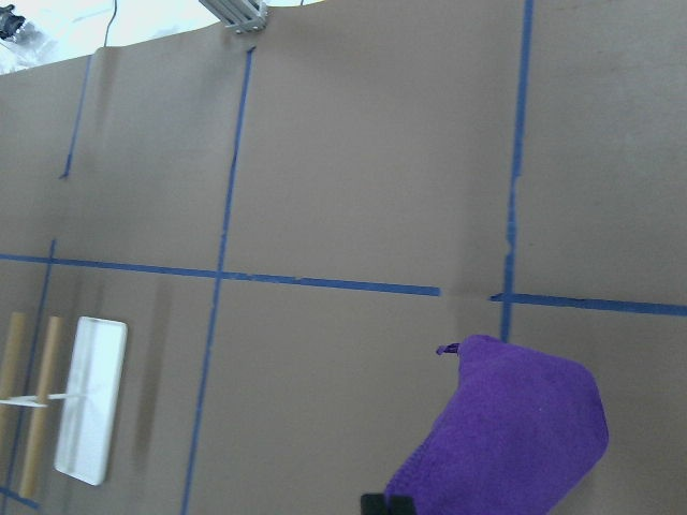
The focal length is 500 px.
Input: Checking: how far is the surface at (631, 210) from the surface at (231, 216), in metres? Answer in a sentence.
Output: The 3D distance between the surface at (631, 210) and the surface at (231, 216) comes to 0.469 m.
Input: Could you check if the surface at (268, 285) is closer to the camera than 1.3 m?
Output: Yes.
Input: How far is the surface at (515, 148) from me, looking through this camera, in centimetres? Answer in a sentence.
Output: Measured from the camera, the surface at (515, 148) is 50.5 cm away.
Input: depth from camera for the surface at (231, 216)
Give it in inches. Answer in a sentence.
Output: The surface at (231, 216) is at a depth of 26.4 in.
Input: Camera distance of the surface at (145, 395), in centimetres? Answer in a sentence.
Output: The estimated depth of the surface at (145, 395) from the camera is 69.4 cm.
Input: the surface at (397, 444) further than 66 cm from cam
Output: No.
